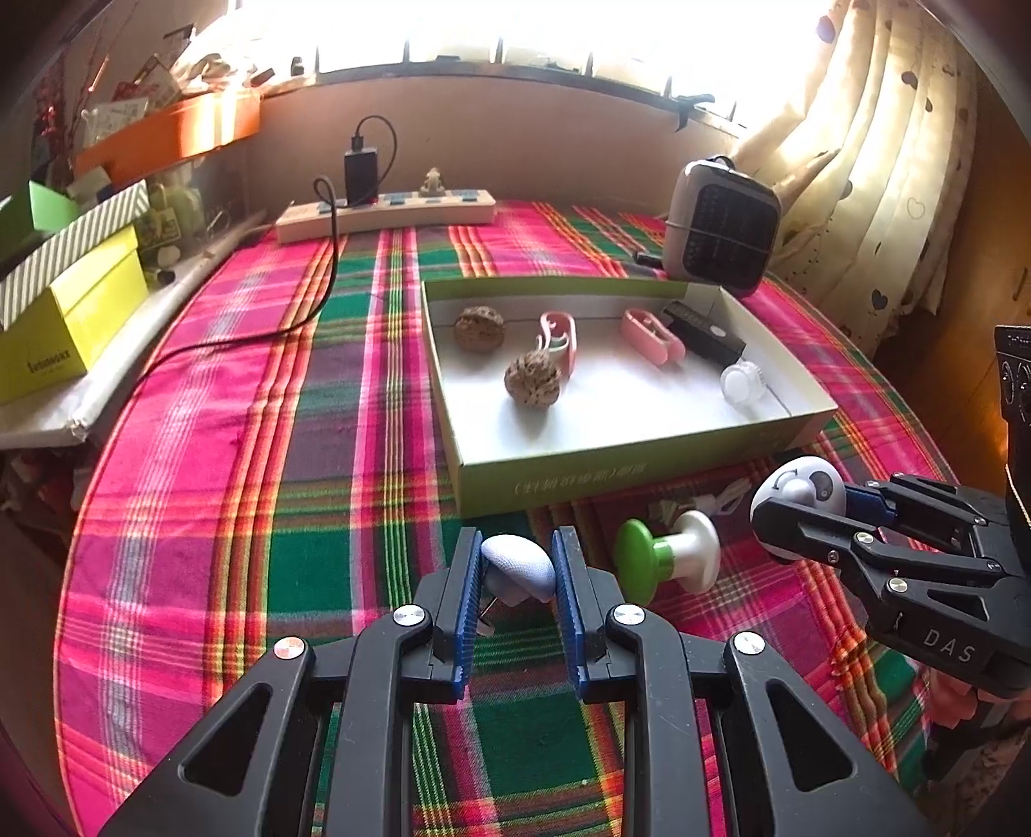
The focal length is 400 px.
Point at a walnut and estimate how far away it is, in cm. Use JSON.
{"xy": [531, 376], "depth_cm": 18.7}
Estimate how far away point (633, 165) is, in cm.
51.8
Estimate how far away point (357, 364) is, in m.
0.221
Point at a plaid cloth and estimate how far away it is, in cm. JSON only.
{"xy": [270, 492], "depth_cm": 15.7}
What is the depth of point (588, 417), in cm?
20.8
